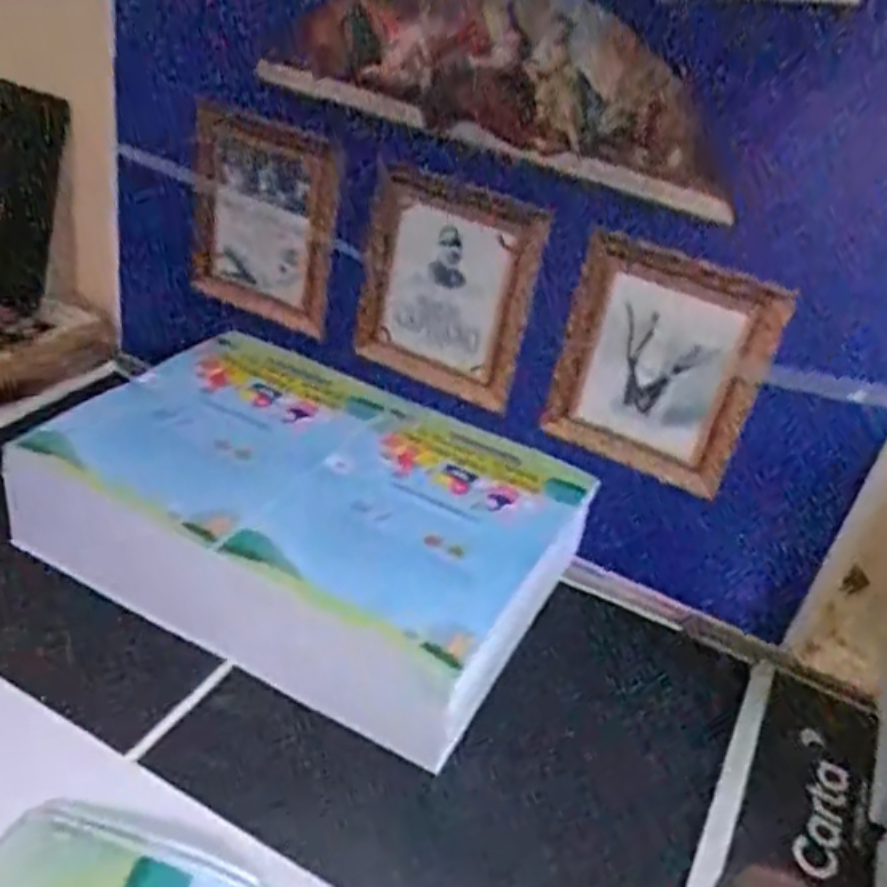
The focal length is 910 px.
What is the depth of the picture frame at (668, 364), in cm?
59.5
